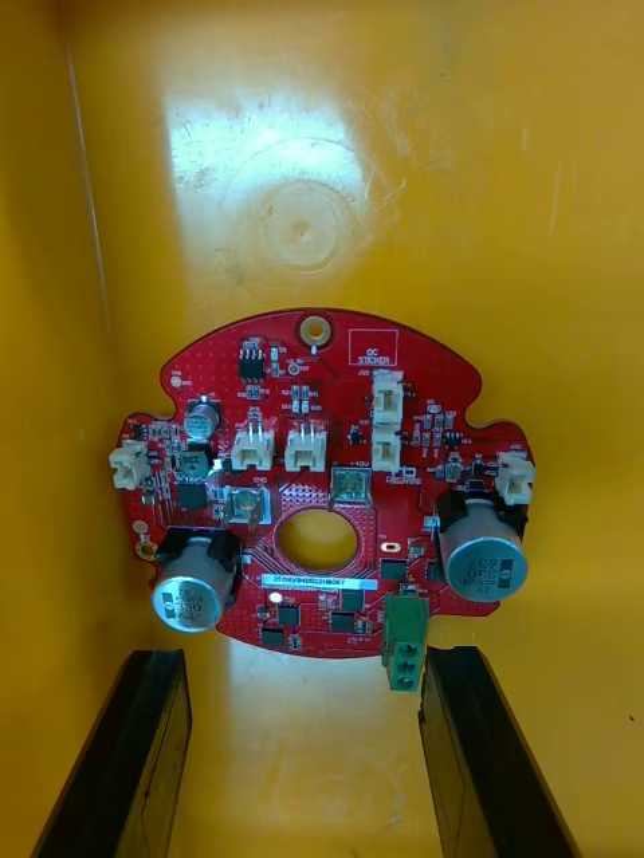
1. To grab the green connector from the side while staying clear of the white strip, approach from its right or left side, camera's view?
Right.
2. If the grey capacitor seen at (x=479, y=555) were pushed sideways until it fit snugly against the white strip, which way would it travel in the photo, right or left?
Left.
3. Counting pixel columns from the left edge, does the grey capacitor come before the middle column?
No.
